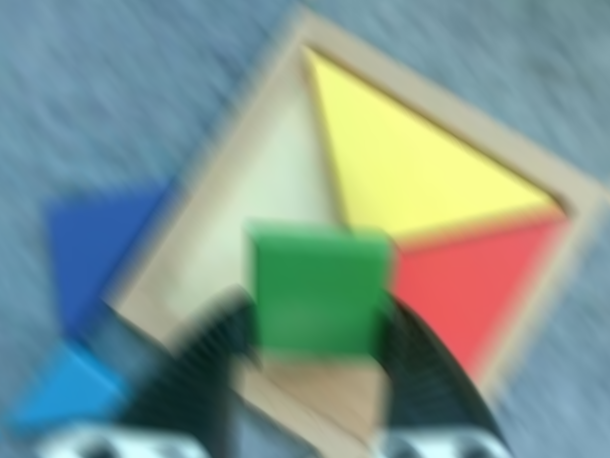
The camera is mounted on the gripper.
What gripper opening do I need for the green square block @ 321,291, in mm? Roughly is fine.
36
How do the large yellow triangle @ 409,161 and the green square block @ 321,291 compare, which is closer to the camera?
green square block
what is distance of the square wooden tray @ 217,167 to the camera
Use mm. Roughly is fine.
146
